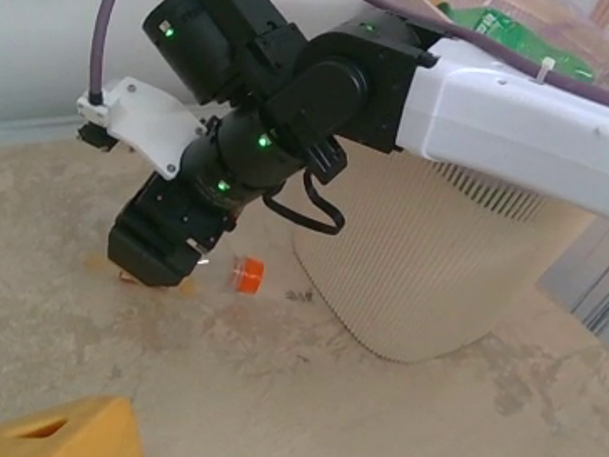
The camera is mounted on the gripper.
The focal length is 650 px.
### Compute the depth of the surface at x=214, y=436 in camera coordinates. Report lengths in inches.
19.5

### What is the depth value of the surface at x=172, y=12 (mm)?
375

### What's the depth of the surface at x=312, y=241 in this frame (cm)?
64.0

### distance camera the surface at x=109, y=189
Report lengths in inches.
25.5

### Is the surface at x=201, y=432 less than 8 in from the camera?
Nope.

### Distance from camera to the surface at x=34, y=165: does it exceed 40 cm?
Yep.

